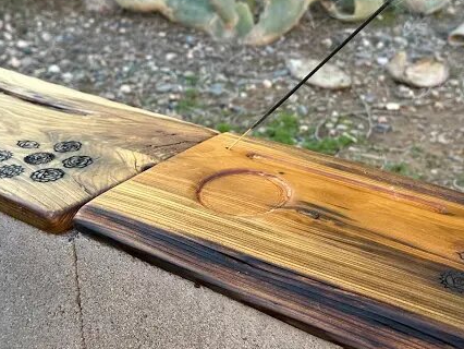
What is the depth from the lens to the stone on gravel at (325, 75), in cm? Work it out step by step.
Opposite edges: (287, 68), (352, 80)
Physical size across the line of sight ≈ 22.3 cm
Size in the image = √((352 - 287)² + (80 - 68)²) = 66 px
Focal length ≈ 790 px
Depth = focal length × physical size / size in the image = 790 × 22.3 / 66 = 266.9 cm
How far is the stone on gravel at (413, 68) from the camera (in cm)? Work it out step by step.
Opposite edges: (385, 65), (448, 77)
Physical size across the line of sight ≈ 21.5 cm
Size in the image = √((448 - 385)² + (77 - 65)²) = 64 px
Depth = focal length × physical size / size in the image = 790 × 21.5 / 64 = 265.4 cm
